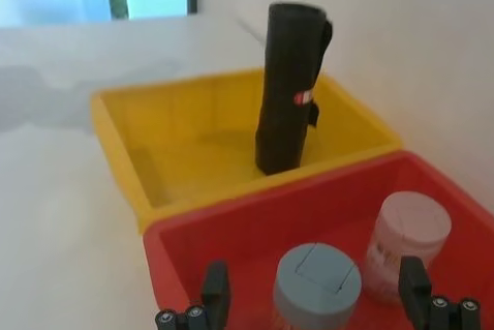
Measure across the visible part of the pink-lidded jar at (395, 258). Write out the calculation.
Real size ≈ 8.7 cm
Endpoints: (376, 297), (427, 195)
Size in pixels = √((427 − 376)² + (297 − 195)²) = 114 px
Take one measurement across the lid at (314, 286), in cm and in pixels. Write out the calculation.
Real size ≈ 4.6 cm
Endpoints: (276, 279), (357, 295)
Size in pixels = √((357 − 276)² + (295 − 279)²) = 83 px
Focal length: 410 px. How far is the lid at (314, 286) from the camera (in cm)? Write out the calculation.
Distance from the camera = focal length × real size / size in pixels = 410 × 4.6 / 83 = 22.7 cm
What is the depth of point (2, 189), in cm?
36.1
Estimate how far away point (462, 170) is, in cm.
40.6
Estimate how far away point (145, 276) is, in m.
0.313
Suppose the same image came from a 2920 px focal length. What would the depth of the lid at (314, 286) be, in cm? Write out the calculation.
Distance from the camera = focal length × real size / size in pixels = 2920 × 4.6 / 83 = 161.8 cm
